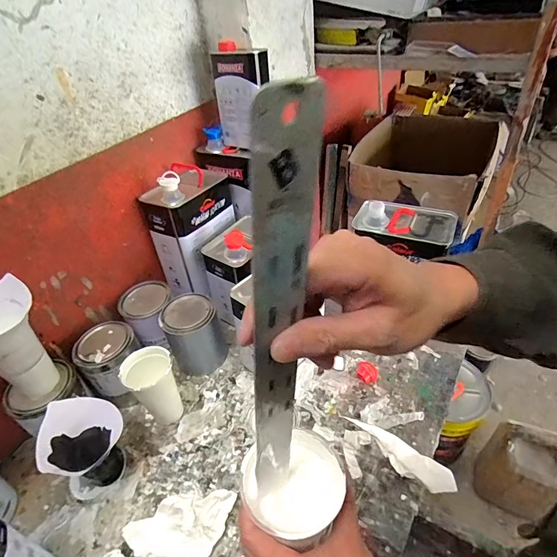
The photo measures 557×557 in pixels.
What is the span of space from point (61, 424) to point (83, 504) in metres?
0.133

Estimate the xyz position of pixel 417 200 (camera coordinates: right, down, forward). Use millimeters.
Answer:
(391, -220, 1036)

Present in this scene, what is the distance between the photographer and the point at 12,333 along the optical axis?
19.93 inches

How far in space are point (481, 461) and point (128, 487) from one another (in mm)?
1065

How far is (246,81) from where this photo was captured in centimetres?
71.0

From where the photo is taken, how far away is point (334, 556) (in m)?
0.284

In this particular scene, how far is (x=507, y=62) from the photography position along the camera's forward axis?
790 millimetres

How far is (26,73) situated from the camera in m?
0.520

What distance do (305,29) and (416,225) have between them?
1.828ft

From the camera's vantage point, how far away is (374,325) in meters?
0.198

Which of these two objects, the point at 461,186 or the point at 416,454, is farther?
the point at 461,186

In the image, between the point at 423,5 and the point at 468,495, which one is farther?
the point at 468,495

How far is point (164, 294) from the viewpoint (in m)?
0.781

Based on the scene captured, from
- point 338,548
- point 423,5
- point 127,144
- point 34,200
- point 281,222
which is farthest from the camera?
point 423,5

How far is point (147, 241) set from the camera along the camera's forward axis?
78.1 cm

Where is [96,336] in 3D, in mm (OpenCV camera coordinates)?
(-331, 105, 671)

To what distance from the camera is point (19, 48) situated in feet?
1.653

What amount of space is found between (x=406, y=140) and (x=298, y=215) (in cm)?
131.2

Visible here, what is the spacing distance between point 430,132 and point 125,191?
1.025 meters

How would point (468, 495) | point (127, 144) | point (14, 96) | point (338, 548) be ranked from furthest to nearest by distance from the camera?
point (468, 495) > point (127, 144) > point (14, 96) > point (338, 548)

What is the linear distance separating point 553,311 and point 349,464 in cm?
42.5

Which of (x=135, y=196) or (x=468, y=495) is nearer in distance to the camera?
(x=135, y=196)

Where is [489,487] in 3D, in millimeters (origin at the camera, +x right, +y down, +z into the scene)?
(665, 660, 1161)
